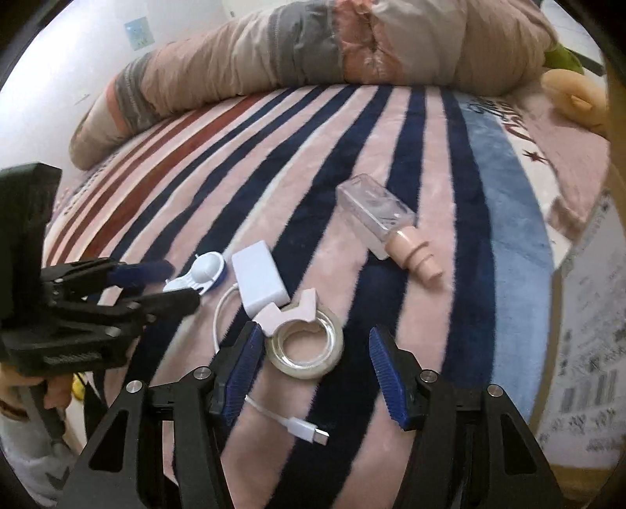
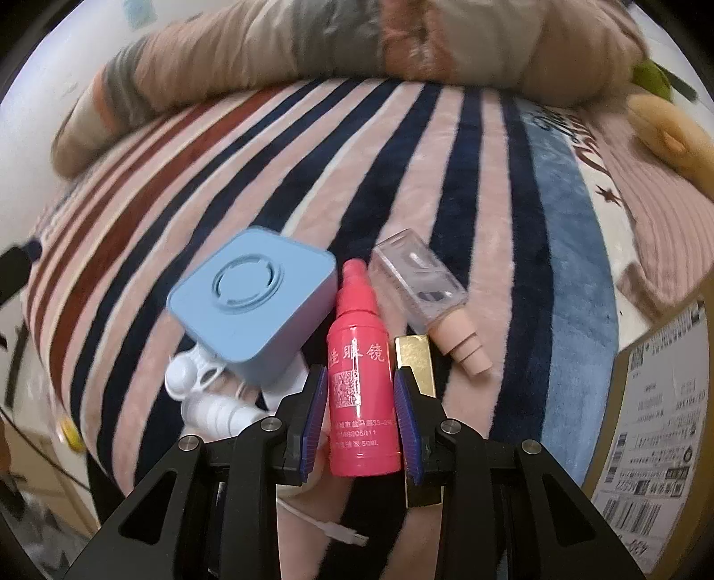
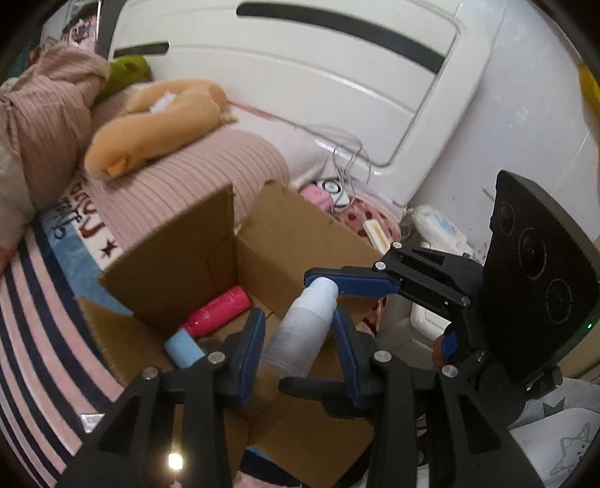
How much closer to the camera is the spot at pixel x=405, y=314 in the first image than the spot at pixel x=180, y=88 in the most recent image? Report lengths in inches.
9.6 inches

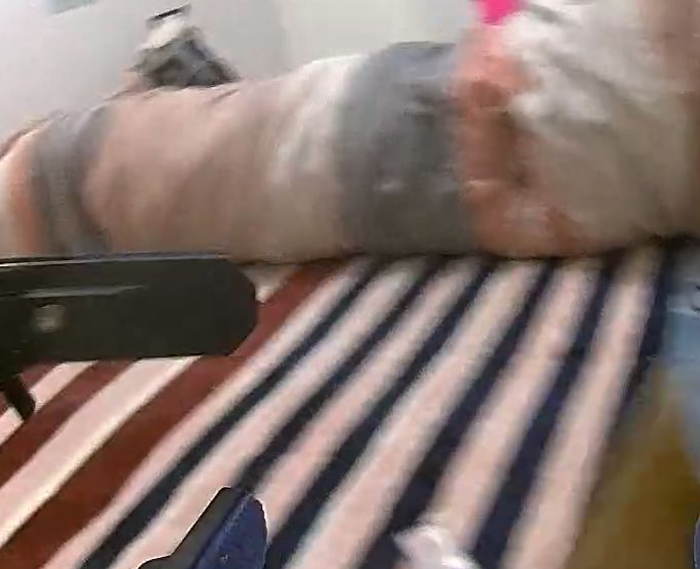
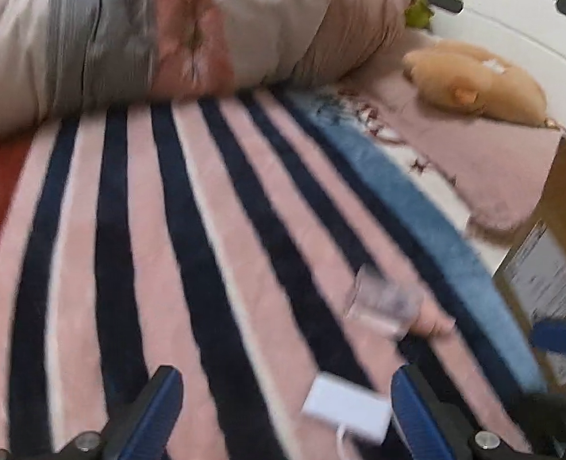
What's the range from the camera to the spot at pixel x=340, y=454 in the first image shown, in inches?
3.7 inches

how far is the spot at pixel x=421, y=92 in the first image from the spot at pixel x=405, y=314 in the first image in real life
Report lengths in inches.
18.2 inches

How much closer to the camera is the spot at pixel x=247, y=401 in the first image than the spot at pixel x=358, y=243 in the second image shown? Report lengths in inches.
2.8 inches

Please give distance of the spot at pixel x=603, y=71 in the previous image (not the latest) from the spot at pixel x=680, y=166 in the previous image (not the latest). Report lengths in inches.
4.8 inches

